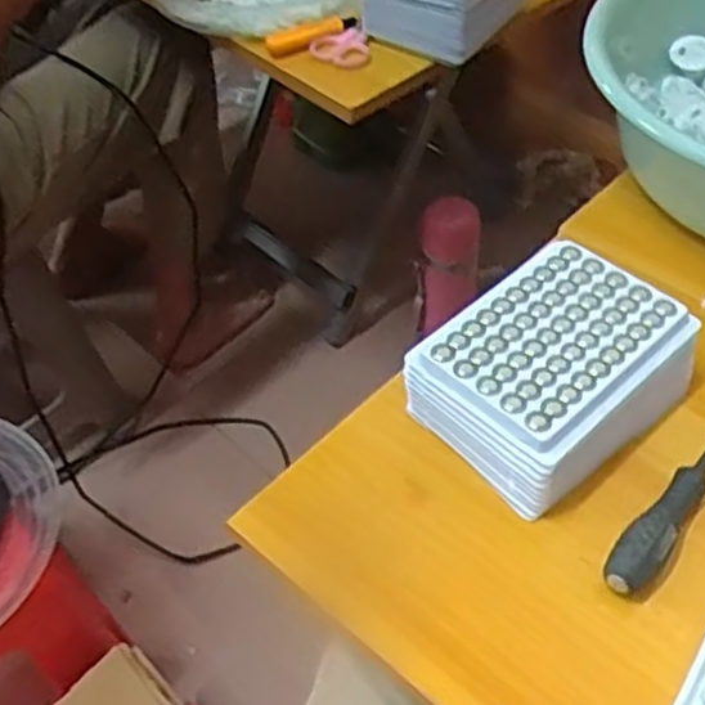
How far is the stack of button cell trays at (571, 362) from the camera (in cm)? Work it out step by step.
Opposite edges: (453, 451), (654, 285)
Physical span ≈ 14.0 cm
Span in the image = √((654 - 453)² + (451 - 285)²) = 261 px
Focal length ≈ 900 px
Depth = focal length × physical span / span in the image = 900 × 14.0 / 261 = 48.3 cm
